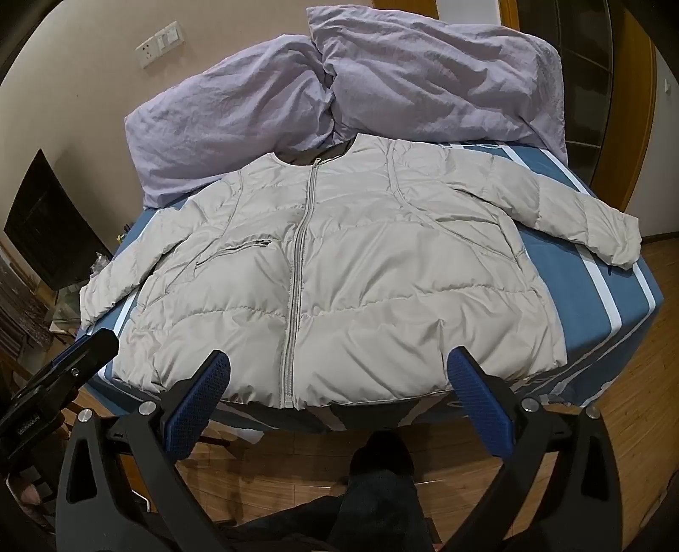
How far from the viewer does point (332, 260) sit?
0.292m

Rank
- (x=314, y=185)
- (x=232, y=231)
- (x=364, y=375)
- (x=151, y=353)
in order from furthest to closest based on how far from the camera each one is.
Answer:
(x=314, y=185)
(x=232, y=231)
(x=151, y=353)
(x=364, y=375)

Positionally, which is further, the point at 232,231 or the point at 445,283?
the point at 232,231

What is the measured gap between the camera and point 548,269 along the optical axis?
10.48 inches

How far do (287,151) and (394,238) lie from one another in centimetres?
43.0

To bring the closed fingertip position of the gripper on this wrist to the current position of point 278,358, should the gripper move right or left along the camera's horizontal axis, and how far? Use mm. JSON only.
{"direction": "left", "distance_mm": 58}

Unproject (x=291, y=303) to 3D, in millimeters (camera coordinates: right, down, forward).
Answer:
(-53, 30, 283)

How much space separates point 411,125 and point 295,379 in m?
0.547

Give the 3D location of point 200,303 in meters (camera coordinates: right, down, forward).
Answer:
(-0.165, 0.033, 0.278)

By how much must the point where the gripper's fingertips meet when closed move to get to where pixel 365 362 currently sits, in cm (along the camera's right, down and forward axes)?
(2.0, 3.4, 7.6)

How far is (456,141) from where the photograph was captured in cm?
50.7

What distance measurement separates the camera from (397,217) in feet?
1.028

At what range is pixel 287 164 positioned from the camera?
1.716 ft

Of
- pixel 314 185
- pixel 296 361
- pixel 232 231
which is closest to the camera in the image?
pixel 296 361

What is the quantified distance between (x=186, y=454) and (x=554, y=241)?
45.2 centimetres

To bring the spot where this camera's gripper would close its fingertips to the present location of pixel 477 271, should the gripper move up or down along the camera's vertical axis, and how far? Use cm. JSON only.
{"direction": "up", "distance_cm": 4.2}

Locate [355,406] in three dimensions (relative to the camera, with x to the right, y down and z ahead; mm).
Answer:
(14, 114, 208)

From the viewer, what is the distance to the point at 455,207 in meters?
0.313

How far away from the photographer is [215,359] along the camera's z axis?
0.099 m

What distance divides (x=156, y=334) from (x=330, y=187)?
0.364 metres

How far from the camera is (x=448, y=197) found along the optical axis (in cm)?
33.1

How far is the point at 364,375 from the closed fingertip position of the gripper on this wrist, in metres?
0.087

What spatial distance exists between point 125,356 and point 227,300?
19.5 centimetres

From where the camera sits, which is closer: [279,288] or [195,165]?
[279,288]

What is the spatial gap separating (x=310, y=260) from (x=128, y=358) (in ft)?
0.962

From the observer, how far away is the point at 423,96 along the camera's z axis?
1.438 ft

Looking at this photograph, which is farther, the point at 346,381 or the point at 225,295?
the point at 225,295
